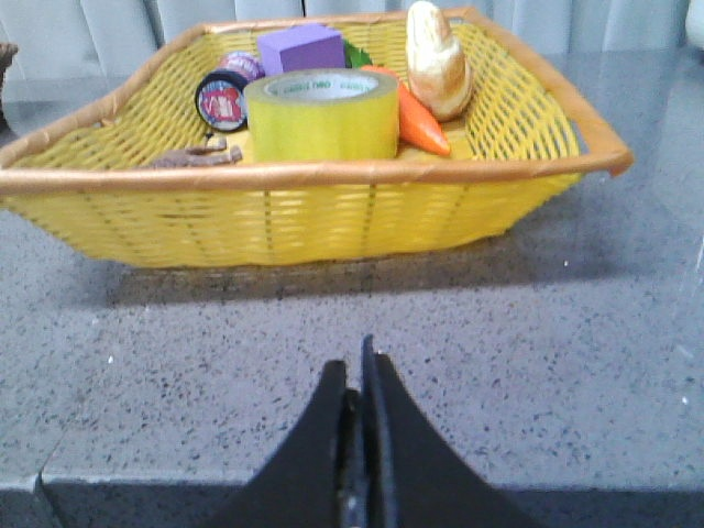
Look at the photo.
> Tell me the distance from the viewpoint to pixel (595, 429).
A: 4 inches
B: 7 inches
B
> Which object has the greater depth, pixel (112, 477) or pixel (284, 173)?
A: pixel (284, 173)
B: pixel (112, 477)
A
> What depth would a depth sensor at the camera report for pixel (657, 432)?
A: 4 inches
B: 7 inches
B
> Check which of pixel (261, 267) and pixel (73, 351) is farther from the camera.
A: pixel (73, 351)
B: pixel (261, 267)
B
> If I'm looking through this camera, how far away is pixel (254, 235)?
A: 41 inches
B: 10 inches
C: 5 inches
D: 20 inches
B
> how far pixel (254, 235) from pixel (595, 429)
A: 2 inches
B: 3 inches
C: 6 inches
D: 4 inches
C
